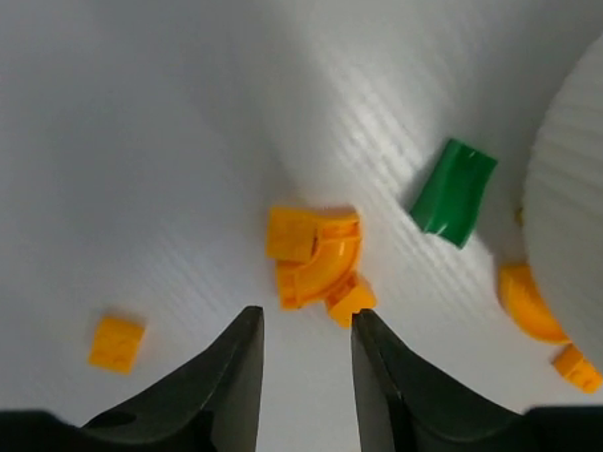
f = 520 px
How far does the spot at (430, 448) lie from the point of view of this shot? Measure in centimetres.
The distance between the camera and the spot at (430, 448) comes out to 6.0 cm.
Depth to the spot at (407, 188), please. Measure in centimetres.
From where the picture was taken, the spot at (407, 188) is about 18.4 cm away.
What distance separates the spot at (478, 271) from the camera? Measure in centimetres.
The camera depth at the spot at (478, 271) is 19.6 cm.
Report the depth value at the spot at (363, 359). Measure in centimetres.
The depth of the spot at (363, 359) is 12.1 cm.
Say how far the spot at (430, 448) is from the spot at (407, 188). Measure in centimetres.
Between the spot at (430, 448) and the spot at (407, 188), the distance is 13.2 cm.
Give me the range from the camera to the spot at (113, 403). Measure in centimetres.
The photo places the spot at (113, 403) at a depth of 20.8 cm.
